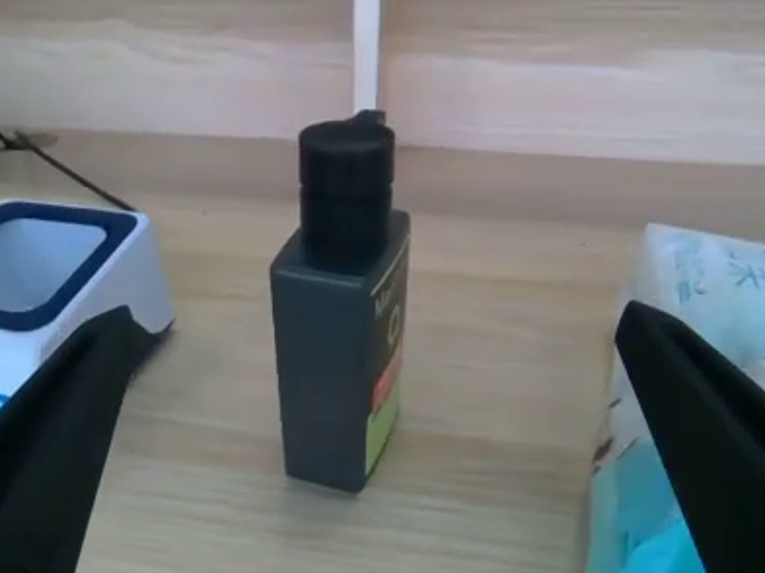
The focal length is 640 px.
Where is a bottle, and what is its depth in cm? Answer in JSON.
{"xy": [341, 334], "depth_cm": 21.3}
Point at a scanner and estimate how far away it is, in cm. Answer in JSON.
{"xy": [6, 310], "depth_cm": 26.8}
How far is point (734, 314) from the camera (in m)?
0.222
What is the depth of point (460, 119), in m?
0.557
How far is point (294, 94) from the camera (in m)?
0.567
